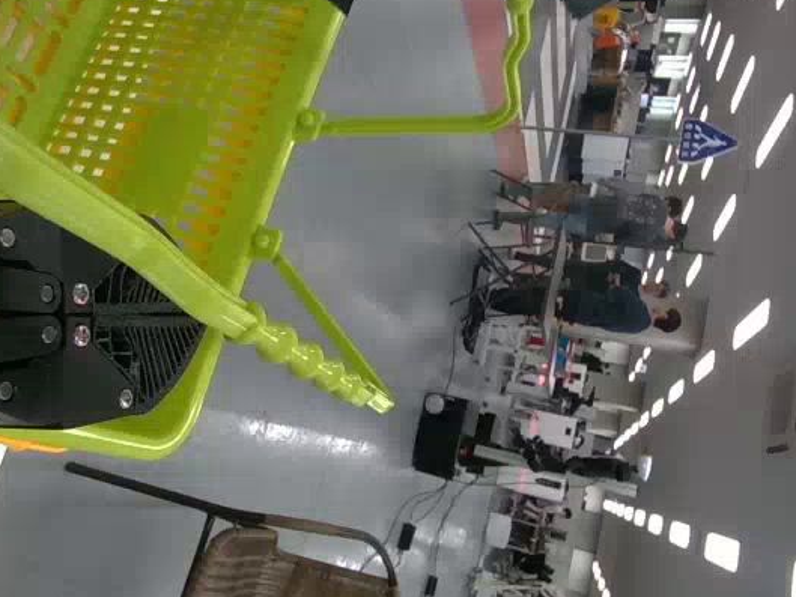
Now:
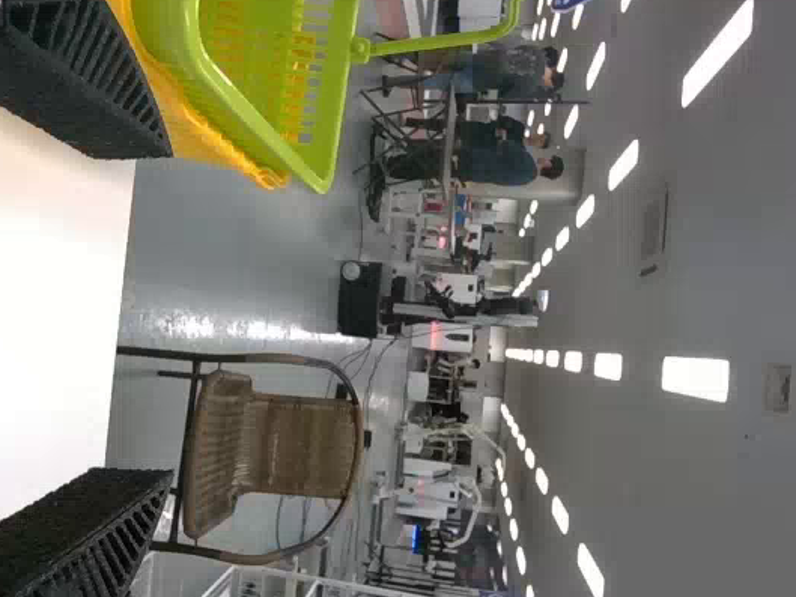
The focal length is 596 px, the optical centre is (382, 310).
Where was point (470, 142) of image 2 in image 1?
[579, 283]
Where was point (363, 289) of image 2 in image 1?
[444, 426]
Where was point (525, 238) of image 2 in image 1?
[635, 383]
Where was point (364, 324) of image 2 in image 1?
[441, 462]
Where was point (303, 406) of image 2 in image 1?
[331, 577]
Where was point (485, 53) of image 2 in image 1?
[603, 197]
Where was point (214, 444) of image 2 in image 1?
out of view
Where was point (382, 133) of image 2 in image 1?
[487, 265]
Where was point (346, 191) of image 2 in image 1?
[441, 321]
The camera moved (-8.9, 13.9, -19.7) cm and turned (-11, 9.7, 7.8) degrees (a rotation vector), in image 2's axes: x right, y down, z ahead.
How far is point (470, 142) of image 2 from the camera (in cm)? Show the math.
Match in image 1: (579, 283)
Lens distortion: small
Without the rotation = (579, 283) rotated by (11, -9.7, -7.8) degrees = (463, 150)
Shift in y = 150 - 142 = 8 px, too small to triangulate
Depth by eye ≈ 596.5 cm
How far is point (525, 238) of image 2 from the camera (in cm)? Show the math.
Match in image 1: (635, 383)
Lens distortion: small
Without the rotation = (635, 383) rotated by (11, -9.7, -7.8) degrees = (522, 241)
Shift in x = 522 - 525 = -3 px, too small to triangulate
Depth by eye ≈ 839.5 cm
